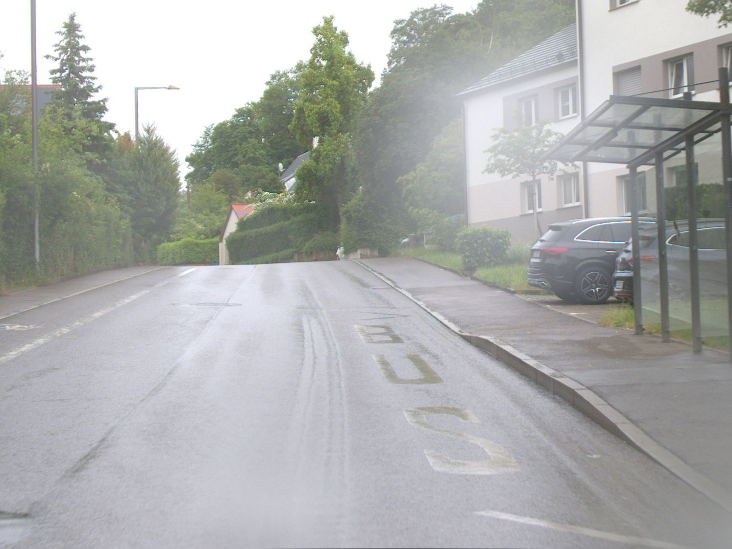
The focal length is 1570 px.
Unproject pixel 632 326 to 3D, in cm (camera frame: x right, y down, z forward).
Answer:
(391, 76, 2291)

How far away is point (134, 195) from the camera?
2345 inches

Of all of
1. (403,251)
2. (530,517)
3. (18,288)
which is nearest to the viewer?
(530,517)

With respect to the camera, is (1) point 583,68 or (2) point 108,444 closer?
(2) point 108,444

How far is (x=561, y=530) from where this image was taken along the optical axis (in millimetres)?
8303

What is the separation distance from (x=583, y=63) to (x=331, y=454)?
39.1m

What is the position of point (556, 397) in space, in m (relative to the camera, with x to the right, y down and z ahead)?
(1.83, 1.18, 15.08)

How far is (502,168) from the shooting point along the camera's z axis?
46.7 meters

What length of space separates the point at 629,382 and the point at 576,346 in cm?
441

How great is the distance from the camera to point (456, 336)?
23.4 metres

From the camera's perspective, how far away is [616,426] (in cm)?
1237

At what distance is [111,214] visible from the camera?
51870 mm

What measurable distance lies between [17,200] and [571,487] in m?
26.8

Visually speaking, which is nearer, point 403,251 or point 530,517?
point 530,517

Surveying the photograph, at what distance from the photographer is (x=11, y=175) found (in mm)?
40158

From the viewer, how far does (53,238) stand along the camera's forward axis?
41153mm

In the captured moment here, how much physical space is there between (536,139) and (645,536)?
3836 centimetres

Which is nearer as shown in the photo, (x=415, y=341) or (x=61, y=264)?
(x=415, y=341)

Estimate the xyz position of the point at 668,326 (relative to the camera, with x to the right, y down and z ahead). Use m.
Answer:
(4.04, 0.69, 20.88)

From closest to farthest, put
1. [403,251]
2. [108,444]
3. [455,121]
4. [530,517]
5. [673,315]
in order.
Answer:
[530,517] < [108,444] < [673,315] < [455,121] < [403,251]

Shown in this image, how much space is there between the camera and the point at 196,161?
70.5 m

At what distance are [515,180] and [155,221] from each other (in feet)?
65.2

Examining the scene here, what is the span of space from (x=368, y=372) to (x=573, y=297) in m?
14.1
